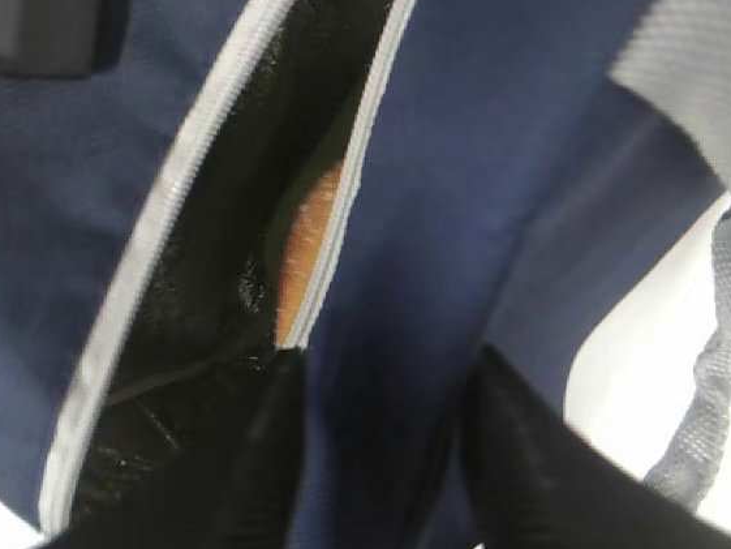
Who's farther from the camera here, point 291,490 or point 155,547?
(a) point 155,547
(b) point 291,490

(b)

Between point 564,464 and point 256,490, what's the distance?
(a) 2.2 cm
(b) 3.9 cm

(b)

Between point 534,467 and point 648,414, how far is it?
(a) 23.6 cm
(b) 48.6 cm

(a)

